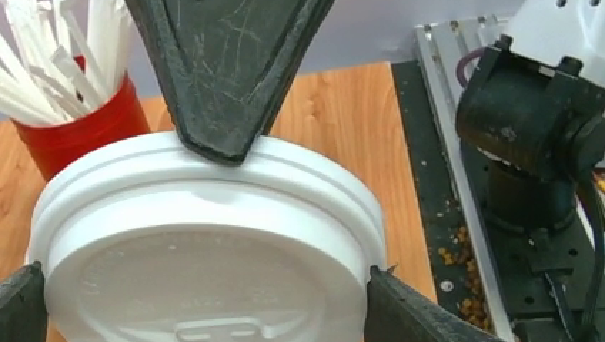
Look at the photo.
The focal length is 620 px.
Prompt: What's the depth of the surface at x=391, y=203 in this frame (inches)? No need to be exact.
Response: 22

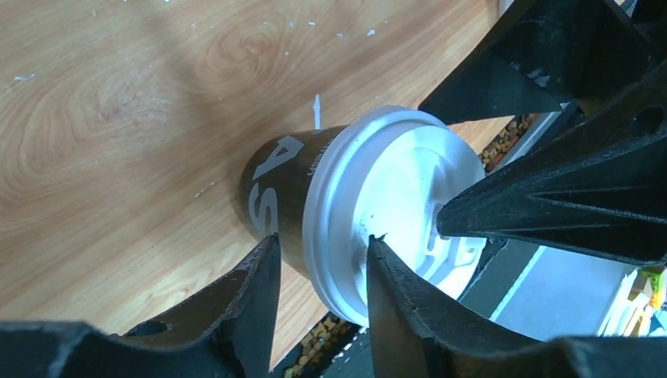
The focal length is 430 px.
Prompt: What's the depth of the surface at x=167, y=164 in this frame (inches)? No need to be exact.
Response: 8

